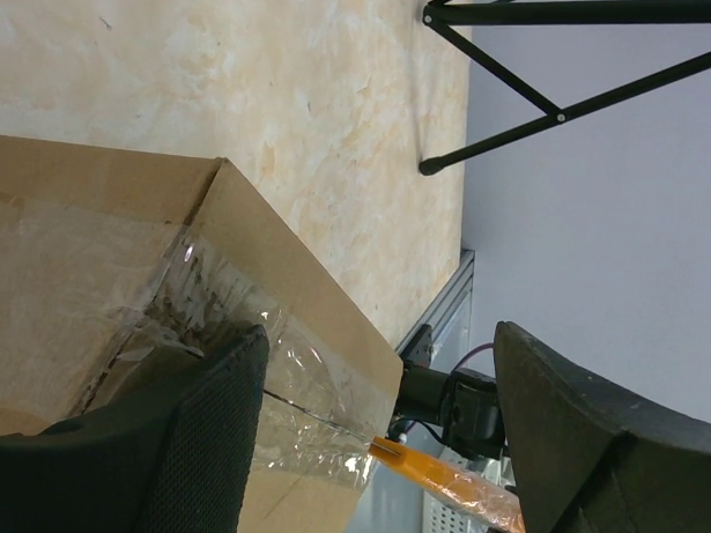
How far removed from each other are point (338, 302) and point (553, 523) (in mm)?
109

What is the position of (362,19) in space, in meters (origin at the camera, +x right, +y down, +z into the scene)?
(0.006, -0.197, 0.398)

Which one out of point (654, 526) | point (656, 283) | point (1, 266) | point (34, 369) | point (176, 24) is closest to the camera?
point (654, 526)

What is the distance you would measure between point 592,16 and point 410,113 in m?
0.18

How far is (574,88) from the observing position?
0.65 metres

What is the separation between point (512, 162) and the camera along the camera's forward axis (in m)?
0.74

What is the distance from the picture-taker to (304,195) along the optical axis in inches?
14.72

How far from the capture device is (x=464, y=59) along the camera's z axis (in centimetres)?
63.0

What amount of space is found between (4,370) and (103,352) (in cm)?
2.9

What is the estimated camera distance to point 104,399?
0.11m

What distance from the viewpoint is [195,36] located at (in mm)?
260

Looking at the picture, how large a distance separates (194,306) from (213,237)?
0.058 ft

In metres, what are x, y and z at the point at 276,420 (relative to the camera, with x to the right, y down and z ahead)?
(-0.026, 0.051, 0.167)

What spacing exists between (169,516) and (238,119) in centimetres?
25.5

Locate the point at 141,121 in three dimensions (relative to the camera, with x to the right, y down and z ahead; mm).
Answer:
(-101, -69, 242)

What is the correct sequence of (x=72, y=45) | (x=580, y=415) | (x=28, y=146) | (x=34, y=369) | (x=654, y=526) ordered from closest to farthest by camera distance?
(x=654, y=526) < (x=580, y=415) < (x=34, y=369) < (x=28, y=146) < (x=72, y=45)

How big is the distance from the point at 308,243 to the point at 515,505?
24.1cm

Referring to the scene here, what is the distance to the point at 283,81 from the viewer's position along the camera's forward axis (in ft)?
1.08

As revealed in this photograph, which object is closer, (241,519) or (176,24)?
(241,519)

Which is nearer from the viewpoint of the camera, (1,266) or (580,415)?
(580,415)

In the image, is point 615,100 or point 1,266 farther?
point 615,100

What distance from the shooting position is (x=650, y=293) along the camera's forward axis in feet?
2.34

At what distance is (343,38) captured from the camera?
1.243ft
